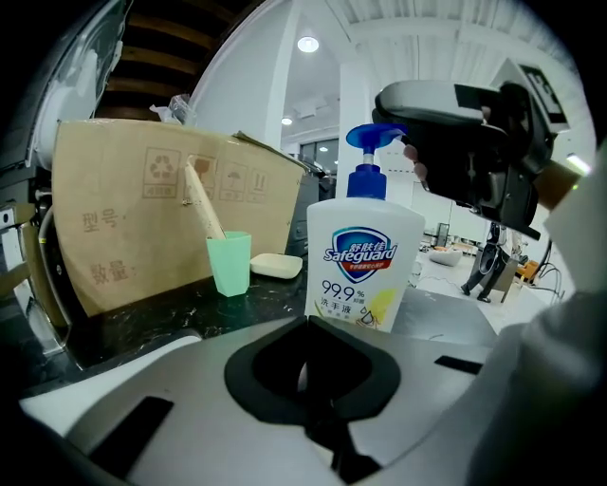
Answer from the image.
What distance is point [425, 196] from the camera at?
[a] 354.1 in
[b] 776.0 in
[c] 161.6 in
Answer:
c
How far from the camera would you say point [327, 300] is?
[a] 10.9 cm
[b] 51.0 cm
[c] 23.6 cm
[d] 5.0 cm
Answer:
a
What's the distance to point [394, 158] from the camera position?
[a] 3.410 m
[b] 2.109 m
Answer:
a
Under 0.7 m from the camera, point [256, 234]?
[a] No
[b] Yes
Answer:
b
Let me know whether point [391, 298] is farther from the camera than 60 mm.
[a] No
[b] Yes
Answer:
b
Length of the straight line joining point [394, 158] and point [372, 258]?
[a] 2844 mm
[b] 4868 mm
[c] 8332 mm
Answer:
b
